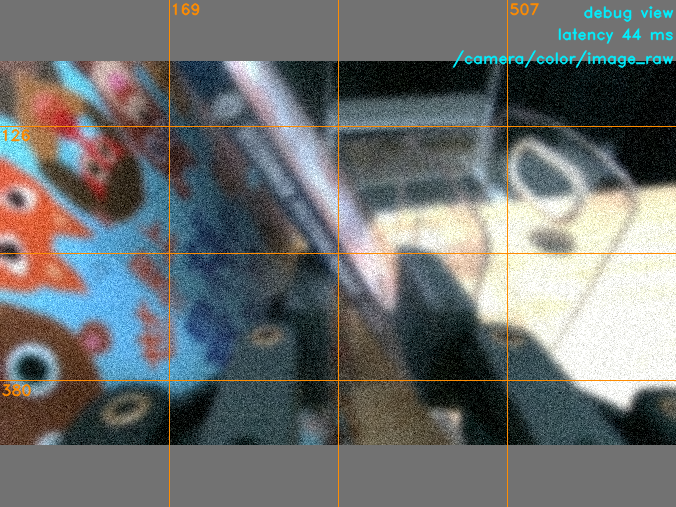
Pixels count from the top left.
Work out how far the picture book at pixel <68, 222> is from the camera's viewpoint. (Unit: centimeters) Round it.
9
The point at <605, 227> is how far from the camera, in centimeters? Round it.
23
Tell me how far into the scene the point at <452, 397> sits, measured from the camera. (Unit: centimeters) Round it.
8
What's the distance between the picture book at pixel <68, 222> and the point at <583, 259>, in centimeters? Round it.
27
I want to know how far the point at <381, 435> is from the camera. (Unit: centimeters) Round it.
24
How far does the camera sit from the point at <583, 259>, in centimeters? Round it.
24
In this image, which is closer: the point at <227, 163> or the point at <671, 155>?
point at <227, 163>
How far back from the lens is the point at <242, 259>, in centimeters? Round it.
18
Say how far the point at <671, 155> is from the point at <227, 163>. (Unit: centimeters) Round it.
154
